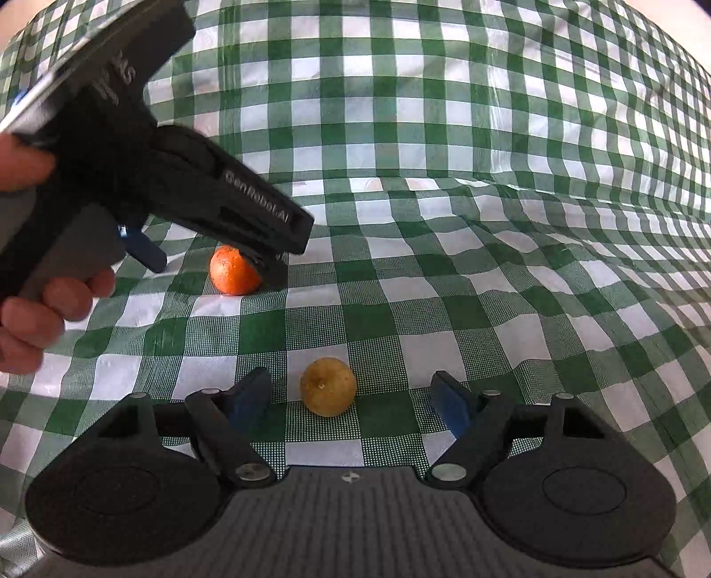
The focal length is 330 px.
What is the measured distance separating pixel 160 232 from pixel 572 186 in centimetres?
49.0

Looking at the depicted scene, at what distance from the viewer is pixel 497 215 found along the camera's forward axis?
0.297m

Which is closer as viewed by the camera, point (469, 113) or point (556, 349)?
point (556, 349)

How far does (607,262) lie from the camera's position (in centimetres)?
24.0

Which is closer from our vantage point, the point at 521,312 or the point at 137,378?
the point at 137,378

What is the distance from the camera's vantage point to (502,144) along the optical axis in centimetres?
35.3

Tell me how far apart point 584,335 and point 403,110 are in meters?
0.303

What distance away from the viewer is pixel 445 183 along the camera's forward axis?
13.27 inches

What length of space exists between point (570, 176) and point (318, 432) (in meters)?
0.440

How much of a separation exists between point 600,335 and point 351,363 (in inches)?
6.44

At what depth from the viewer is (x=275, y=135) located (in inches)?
13.37

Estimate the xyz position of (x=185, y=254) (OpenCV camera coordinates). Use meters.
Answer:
(-0.134, -0.035, 0.240)

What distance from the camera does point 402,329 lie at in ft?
0.593

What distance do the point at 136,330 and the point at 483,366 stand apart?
0.203m

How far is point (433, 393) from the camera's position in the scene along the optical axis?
136mm

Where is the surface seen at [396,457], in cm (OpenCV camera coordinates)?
(1.8, 6.5, 12.5)

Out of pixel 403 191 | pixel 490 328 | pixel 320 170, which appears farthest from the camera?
pixel 320 170

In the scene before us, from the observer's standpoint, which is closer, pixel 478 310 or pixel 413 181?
pixel 478 310

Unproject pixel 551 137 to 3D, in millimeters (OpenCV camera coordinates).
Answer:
(264, -213, 347)

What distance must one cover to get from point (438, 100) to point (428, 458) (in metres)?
0.370

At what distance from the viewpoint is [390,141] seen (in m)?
0.350

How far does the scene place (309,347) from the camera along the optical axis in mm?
171

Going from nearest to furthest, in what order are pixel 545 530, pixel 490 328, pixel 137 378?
1. pixel 545 530
2. pixel 137 378
3. pixel 490 328
